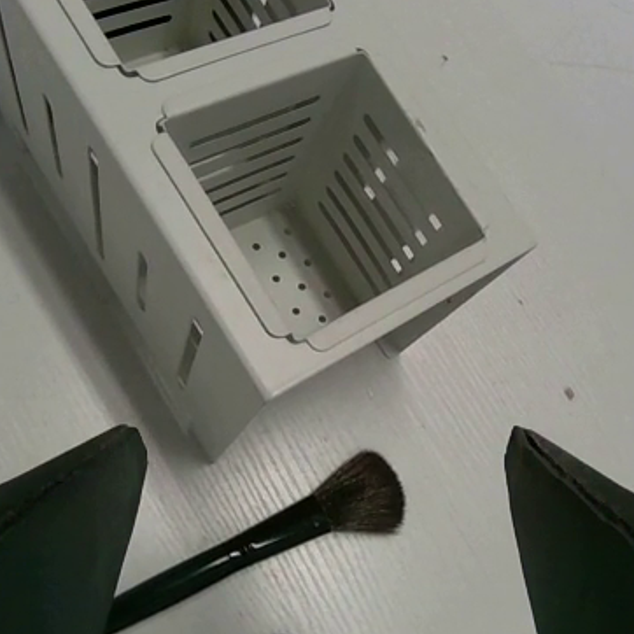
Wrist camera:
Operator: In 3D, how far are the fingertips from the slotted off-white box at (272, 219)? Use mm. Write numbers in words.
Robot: one hundred eighty-nine millimetres
